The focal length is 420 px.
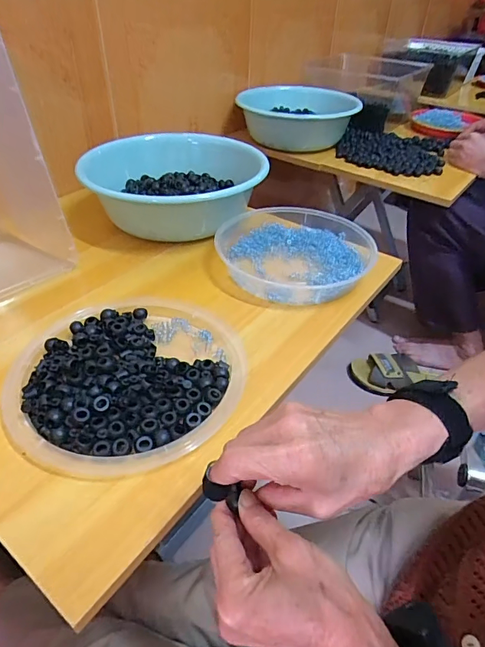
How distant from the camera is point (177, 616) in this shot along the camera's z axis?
1.601 ft

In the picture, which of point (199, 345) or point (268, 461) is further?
point (199, 345)

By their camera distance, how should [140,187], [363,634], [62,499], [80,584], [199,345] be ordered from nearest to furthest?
[363,634] → [80,584] → [62,499] → [199,345] → [140,187]

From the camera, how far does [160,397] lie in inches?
16.05

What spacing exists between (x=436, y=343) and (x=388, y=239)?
616 mm

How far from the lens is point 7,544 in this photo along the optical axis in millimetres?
316

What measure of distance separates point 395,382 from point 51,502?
88.5 cm

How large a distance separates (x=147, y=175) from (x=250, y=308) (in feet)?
1.269

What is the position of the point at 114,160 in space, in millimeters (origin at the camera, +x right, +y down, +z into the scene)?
(-219, -278, 712)

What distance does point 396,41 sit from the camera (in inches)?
67.05

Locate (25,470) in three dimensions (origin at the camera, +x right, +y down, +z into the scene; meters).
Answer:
(-0.188, 0.127, 0.362)

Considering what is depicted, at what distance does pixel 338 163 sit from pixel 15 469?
85.8 centimetres

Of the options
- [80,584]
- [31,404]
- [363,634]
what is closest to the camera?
[363,634]

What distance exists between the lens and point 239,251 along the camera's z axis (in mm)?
628

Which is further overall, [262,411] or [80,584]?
[262,411]

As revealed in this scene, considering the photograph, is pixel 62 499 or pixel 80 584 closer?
pixel 80 584

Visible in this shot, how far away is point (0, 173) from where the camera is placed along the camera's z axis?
1.966ft

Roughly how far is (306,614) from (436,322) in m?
1.027

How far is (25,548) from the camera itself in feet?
1.026

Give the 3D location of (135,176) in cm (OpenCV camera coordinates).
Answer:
(-19.5, -26.7, 76.1)

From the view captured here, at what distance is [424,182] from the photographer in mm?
874

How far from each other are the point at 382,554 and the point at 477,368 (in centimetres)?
20.8

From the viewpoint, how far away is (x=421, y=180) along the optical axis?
0.878 meters
